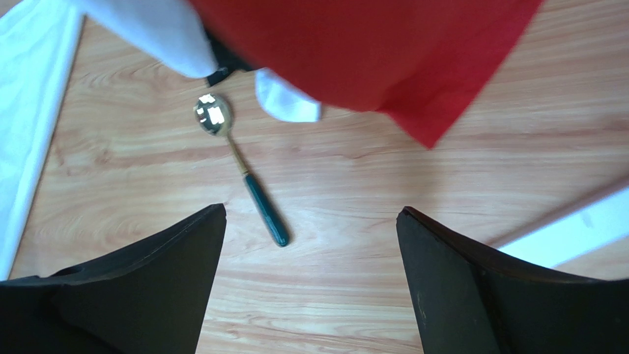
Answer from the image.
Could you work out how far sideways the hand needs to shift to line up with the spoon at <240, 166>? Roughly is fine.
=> 8 centimeters to the left
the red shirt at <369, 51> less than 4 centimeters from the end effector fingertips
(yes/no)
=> no
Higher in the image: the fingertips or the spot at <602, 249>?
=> the fingertips
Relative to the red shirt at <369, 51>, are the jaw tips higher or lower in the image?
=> lower
